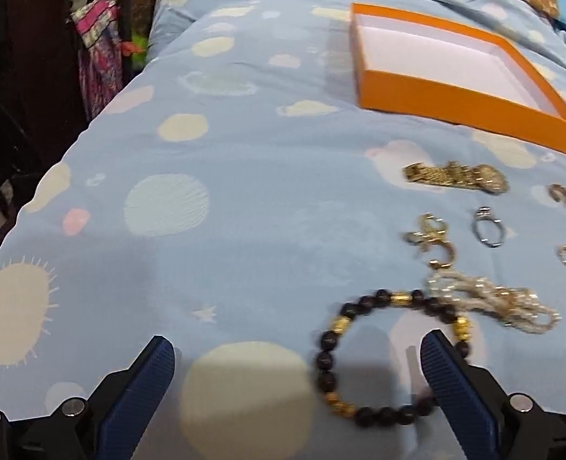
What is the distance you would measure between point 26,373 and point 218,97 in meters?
0.221

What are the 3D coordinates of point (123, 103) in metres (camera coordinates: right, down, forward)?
(-0.134, -0.106, 0.243)

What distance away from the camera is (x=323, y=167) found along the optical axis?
18.8 cm

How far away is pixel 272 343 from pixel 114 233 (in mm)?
102

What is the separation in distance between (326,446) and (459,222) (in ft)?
0.431

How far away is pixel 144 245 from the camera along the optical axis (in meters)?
0.157

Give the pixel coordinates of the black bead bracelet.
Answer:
[389, 355]

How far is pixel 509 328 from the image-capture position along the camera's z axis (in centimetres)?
12.6

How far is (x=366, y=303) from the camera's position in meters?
0.135

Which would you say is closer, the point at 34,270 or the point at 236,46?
the point at 34,270

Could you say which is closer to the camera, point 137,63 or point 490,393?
point 490,393

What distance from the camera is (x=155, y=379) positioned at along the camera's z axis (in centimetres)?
9.6

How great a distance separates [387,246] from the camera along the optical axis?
0.155m

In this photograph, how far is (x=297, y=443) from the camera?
0.341 feet

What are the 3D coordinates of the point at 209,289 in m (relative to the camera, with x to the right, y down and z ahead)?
(-0.032, 0.026, 0.143)

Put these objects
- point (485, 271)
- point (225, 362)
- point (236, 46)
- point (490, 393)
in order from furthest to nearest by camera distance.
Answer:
point (236, 46) > point (485, 271) > point (225, 362) > point (490, 393)

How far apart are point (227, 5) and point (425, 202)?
0.441m

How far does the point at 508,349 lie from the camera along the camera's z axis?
0.120 m
